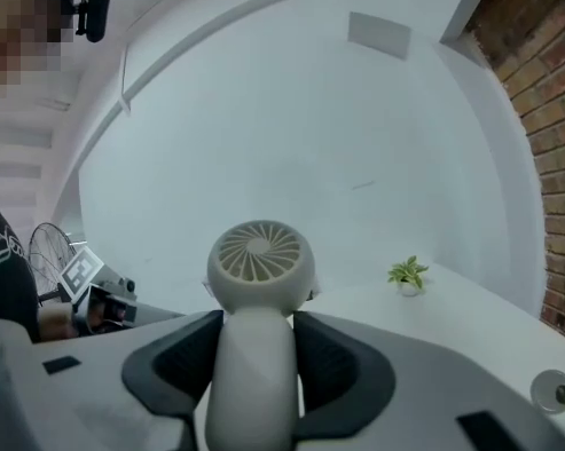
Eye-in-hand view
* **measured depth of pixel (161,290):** 73.9 cm
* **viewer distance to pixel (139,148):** 70.6 cm
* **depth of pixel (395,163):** 48.4 cm
